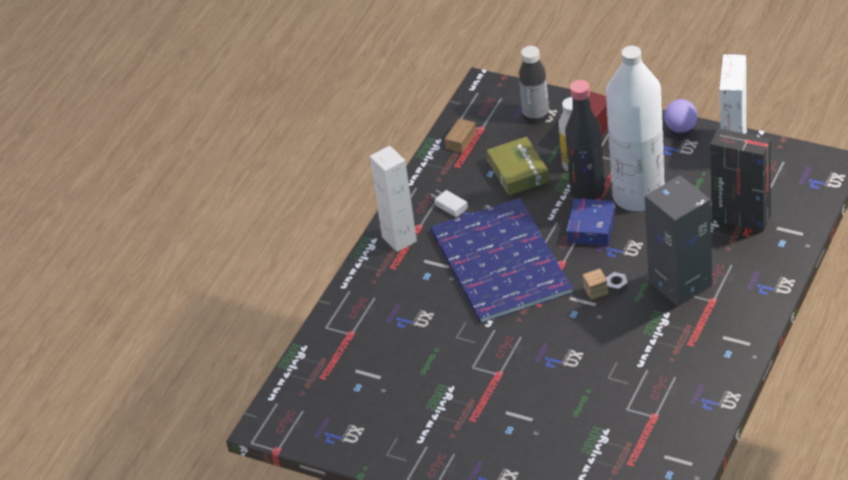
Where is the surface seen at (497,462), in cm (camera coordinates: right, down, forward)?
(11.2, 34.0, 361.9)

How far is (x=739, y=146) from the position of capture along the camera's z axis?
3816 millimetres

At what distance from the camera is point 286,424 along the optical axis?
371.8 cm

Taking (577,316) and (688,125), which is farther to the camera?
(688,125)

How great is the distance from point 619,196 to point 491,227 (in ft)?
0.726

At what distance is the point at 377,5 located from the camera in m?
5.693

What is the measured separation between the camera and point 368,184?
524.2cm

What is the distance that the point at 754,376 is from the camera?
369.2 centimetres

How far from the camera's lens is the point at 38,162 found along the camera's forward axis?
540.7 cm

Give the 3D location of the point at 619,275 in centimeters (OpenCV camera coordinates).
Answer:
(31.8, 5.8, 385.4)

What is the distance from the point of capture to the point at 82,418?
482.6 centimetres

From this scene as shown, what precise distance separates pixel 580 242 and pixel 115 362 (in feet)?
4.473

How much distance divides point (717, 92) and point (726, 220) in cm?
145.2

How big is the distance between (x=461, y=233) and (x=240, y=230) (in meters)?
1.293

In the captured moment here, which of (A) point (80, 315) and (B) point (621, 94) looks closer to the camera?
(B) point (621, 94)

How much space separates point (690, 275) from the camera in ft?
12.424

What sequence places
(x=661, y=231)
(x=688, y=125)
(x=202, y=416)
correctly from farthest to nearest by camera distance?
(x=202, y=416)
(x=688, y=125)
(x=661, y=231)
